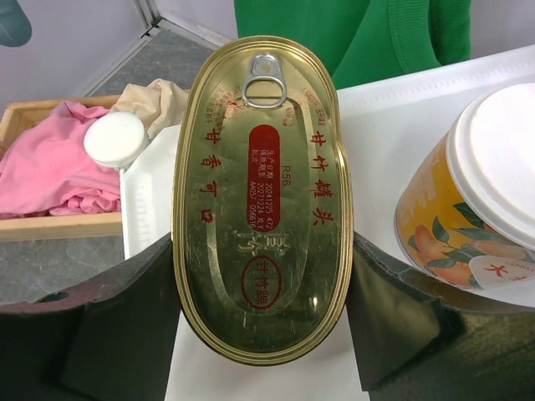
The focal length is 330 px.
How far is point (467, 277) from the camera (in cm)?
14.3
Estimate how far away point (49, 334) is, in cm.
5.2
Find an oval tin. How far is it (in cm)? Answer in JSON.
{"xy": [262, 205], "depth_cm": 13.0}
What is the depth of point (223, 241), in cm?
12.4
